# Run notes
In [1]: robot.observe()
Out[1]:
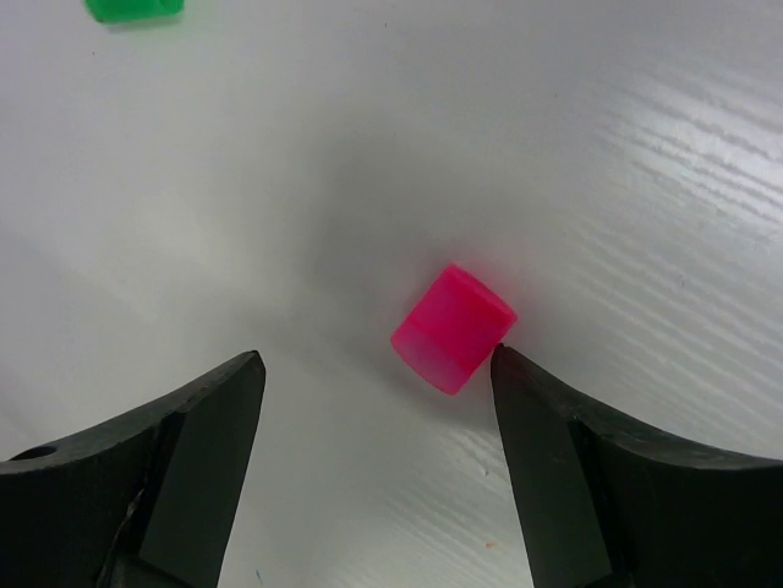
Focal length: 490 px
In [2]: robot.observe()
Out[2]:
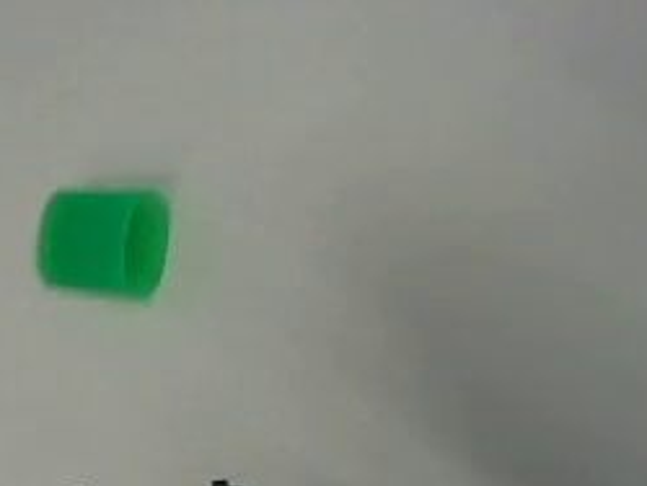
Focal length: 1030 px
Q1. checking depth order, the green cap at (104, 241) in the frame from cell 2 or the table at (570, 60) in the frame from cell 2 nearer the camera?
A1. The table.

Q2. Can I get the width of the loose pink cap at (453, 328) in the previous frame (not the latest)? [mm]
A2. 34 millimeters.

